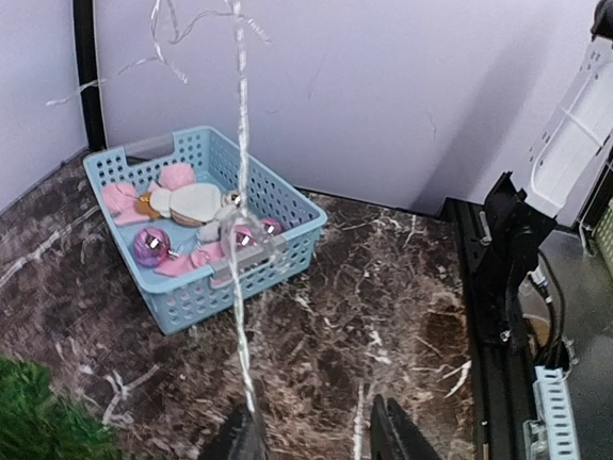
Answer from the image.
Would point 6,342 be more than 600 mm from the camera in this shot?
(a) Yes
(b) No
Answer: b
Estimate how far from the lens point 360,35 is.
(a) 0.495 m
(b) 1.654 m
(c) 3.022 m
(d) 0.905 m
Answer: a
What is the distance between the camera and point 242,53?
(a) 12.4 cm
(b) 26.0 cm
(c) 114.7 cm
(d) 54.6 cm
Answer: d
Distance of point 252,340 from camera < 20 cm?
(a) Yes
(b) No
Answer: b
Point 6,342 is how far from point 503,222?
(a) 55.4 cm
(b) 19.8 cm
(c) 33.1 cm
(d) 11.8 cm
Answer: a
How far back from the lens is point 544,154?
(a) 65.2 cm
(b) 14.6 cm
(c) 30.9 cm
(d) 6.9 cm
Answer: c
